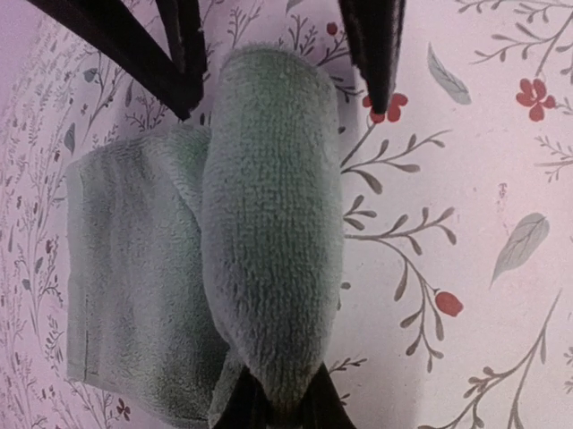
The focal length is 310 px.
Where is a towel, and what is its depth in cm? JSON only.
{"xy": [271, 228], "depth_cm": 6.9}
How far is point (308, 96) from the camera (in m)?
0.077
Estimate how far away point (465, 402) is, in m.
0.080
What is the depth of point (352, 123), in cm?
11.4
